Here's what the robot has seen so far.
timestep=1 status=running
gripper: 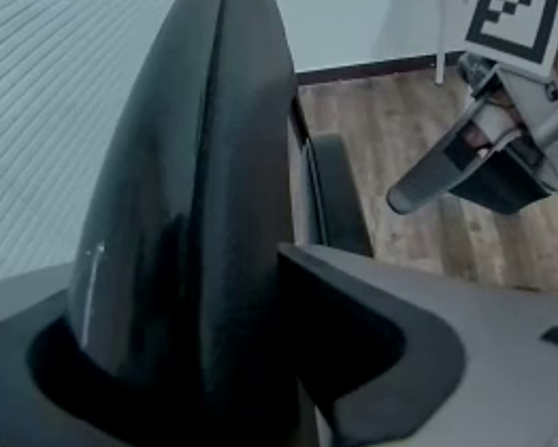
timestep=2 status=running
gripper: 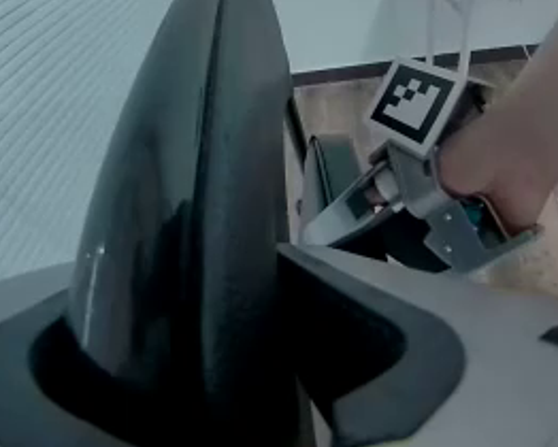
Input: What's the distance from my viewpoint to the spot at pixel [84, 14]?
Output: About 0.52 meters.
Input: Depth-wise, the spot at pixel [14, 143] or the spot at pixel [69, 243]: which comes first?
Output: The spot at pixel [14, 143].
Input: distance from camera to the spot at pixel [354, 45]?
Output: About 1.35 meters.
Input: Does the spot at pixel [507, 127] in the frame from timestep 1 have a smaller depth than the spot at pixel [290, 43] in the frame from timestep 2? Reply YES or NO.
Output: YES.
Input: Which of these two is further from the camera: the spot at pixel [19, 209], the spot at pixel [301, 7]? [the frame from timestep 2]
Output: The spot at pixel [301, 7].
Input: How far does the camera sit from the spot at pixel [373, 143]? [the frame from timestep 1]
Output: About 1.33 meters.
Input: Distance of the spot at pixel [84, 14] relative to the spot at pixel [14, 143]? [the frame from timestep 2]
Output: About 0.35 meters.
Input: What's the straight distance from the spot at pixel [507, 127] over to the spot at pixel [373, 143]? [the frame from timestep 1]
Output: About 1.19 meters.
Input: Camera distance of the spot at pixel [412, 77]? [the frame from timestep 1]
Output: About 1.47 meters.
